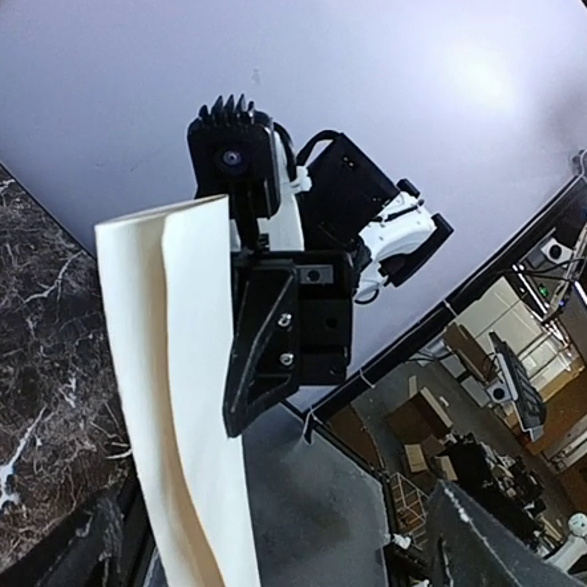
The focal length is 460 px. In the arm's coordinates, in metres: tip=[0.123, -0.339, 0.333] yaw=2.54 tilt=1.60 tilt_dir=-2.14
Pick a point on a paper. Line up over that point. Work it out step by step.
Paper: pixel (167, 433)
Spot straight below the gripper: below the picture
Offset right in the picture ≈ -0.027 m
Offset up in the picture ≈ 0.012 m
Picture right, in the arm's axes = (cos(yaw), sin(yaw)) = (cos(2.54), sin(2.54)) = (-0.824, 0.566)
Picture up, in the arm's axes = (-sin(yaw), cos(yaw)) = (-0.566, -0.824)
Move = offset right × picture right + offset up × picture up = -0.027 × (-0.824, 0.566) + 0.012 × (-0.566, -0.824) = (0.015, -0.025) m
Target = tip + move = (0.123, -0.339) + (0.015, -0.025) = (0.138, -0.364) m
Length of the move = √(0.015² + (-0.025)²) = 0.029 m
Lined up already (within 0.02 m)? 0.029 ≥ 0.02, so no
